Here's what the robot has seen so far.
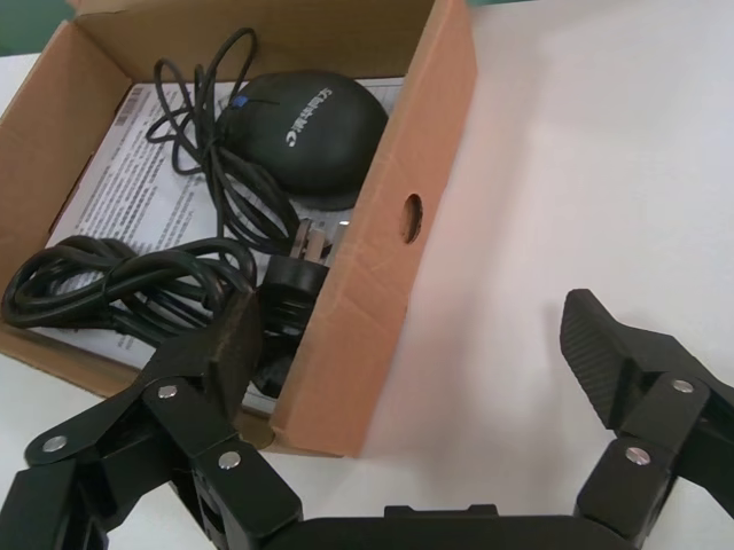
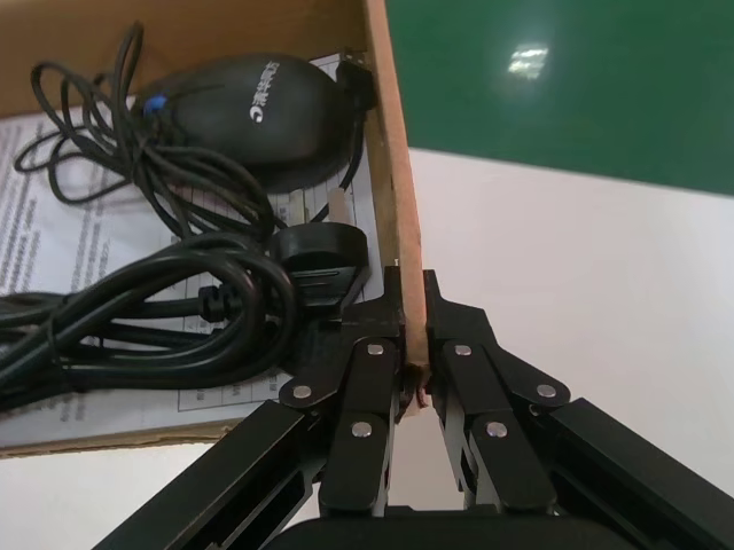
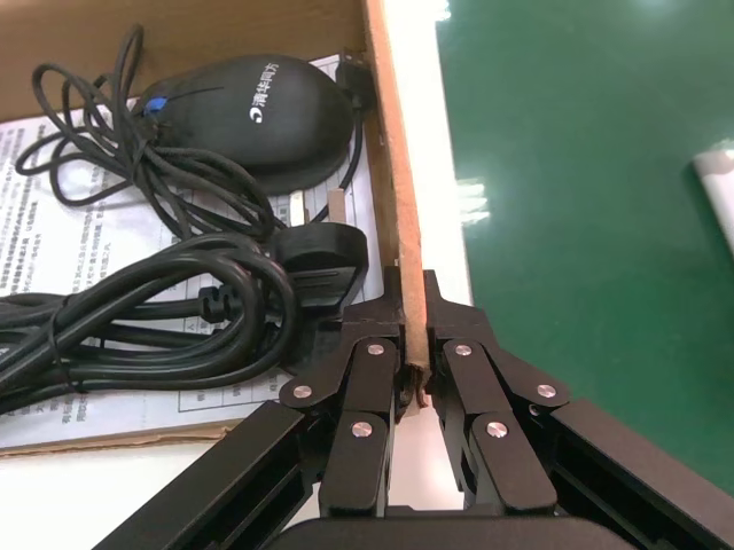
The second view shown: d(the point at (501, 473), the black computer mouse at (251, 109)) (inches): 6.6
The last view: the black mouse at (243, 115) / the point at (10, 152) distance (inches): 5.9
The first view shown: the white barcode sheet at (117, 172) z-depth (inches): 12.2
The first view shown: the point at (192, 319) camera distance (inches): 8.2
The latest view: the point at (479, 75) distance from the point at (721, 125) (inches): 15.9
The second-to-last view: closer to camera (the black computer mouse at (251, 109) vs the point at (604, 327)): black computer mouse at (251, 109)
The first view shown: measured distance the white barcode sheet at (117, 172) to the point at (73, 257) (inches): 3.0
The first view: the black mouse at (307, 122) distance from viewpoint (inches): 8.4
